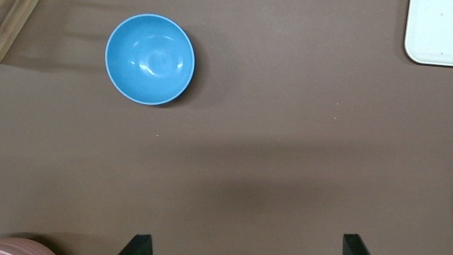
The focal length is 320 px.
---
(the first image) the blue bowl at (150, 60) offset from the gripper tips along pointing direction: 38 centimeters.
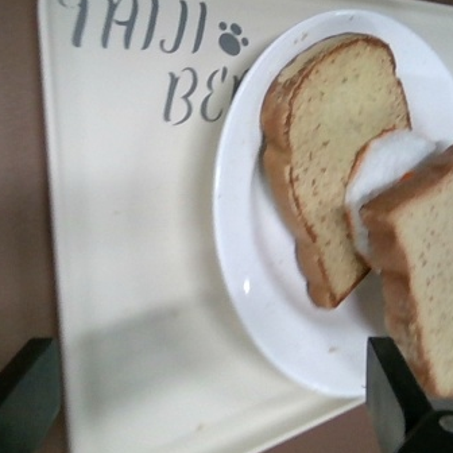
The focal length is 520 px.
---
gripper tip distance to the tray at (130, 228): 11 centimeters.
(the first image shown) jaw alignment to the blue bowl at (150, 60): Left 19 centimeters, up 13 centimeters.
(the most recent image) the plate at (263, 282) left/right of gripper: Right.
